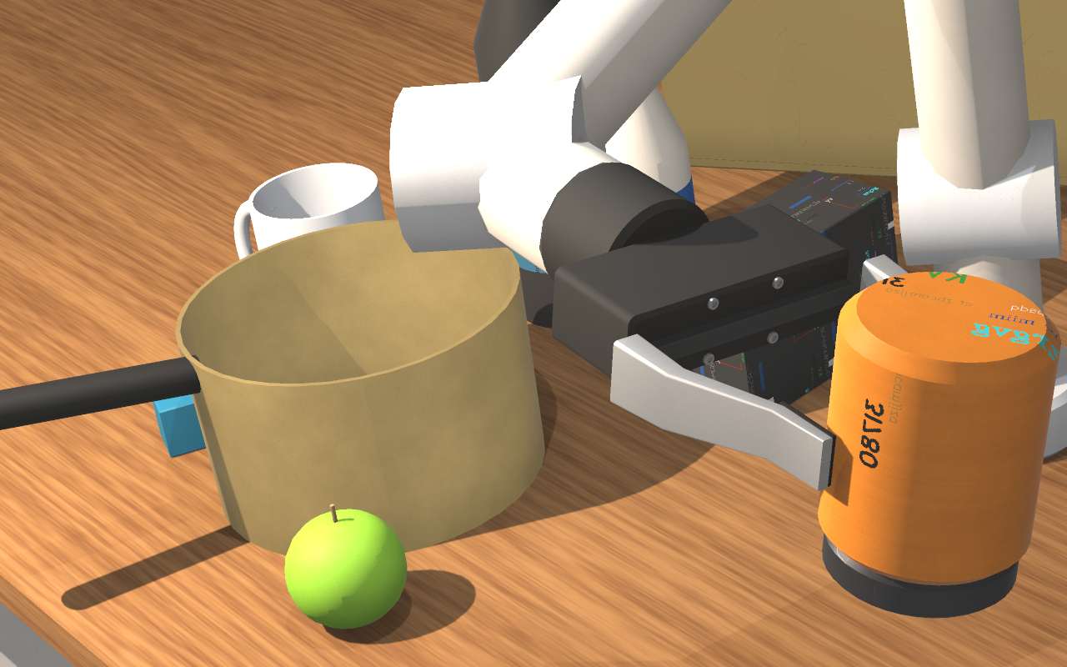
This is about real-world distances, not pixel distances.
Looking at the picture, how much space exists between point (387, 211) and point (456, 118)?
0.73m

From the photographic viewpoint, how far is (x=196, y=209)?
6.436 feet

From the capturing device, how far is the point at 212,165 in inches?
79.89

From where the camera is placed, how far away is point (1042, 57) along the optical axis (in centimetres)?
171.8

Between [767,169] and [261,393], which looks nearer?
[261,393]

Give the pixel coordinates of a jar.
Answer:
(936,441)

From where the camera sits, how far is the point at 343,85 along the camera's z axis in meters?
2.13

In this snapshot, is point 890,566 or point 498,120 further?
point 498,120

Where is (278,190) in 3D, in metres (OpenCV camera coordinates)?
(-0.163, -0.091, 1.714)

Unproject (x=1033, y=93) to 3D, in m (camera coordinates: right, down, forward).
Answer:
(0.324, -0.155, 1.739)

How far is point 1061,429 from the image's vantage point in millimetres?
1480

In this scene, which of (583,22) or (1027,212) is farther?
(1027,212)

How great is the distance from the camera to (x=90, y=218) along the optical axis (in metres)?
1.98

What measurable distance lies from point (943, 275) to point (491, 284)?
1.998 feet

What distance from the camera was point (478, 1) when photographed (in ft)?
7.38

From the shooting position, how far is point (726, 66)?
182.3cm

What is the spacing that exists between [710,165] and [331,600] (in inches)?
23.15

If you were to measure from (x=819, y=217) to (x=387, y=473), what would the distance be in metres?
0.30
